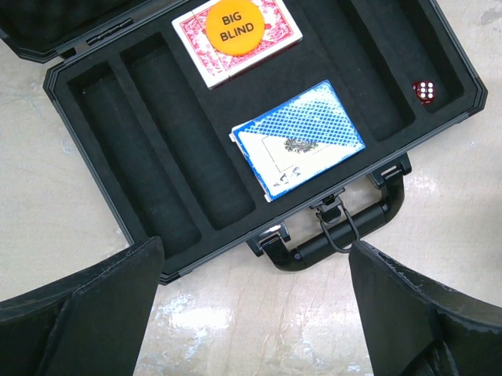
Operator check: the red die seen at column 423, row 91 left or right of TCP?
Right.
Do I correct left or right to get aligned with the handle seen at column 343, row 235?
Right.
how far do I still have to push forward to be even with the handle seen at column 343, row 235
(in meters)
0.099m.
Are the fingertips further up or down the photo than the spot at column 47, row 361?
Up.
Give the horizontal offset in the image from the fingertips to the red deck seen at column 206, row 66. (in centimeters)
4.8cm to the left.
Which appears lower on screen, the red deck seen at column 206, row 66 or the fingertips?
The fingertips.
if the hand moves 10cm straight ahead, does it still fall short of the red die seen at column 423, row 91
Yes.
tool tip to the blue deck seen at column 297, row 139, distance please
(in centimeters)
14.7cm.
